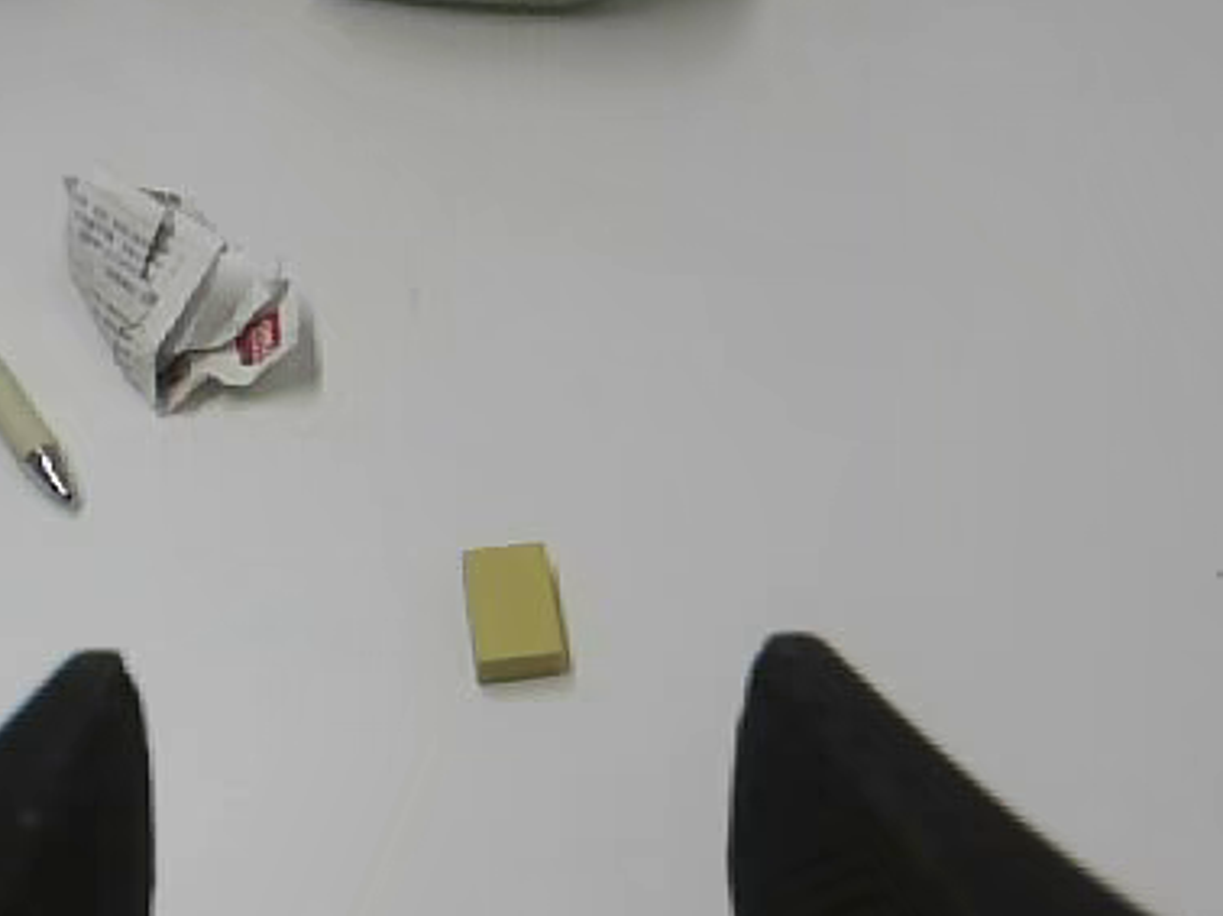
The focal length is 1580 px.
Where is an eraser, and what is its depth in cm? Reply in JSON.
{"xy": [516, 613], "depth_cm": 37.6}
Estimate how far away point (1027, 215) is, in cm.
46.8
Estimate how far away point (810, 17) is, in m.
0.525
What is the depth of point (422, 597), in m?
0.391
